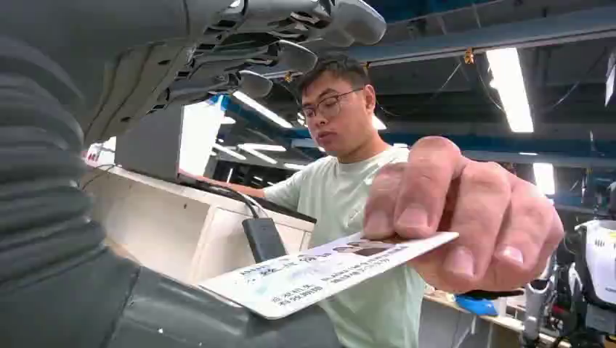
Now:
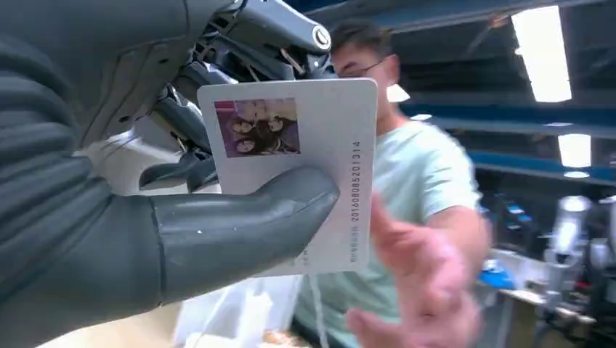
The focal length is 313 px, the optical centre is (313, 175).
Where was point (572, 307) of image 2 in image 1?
[553, 333]
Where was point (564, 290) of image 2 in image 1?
[545, 316]
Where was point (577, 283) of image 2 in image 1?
[556, 308]
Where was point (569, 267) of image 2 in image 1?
[548, 293]
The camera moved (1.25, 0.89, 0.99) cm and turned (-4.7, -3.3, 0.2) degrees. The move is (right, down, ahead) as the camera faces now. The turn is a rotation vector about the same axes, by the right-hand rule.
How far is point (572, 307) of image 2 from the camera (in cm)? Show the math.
Same point in image 1: (553, 333)
Lens distortion: small
Without the rotation = (553, 333) rotated by (4.7, 3.3, -0.2) degrees = (574, 308)
Shift in x = 574 − 572 = 2 px, too small to triangulate
Estimated depth ≈ 154.8 cm
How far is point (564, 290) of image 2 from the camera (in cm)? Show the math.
Same point in image 1: (545, 316)
Lens distortion: small
Without the rotation = (545, 316) rotated by (4.7, 3.3, -0.2) degrees = (566, 291)
Shift in x = 566 − 564 = 2 px, too small to triangulate
Estimated depth ≈ 158.0 cm
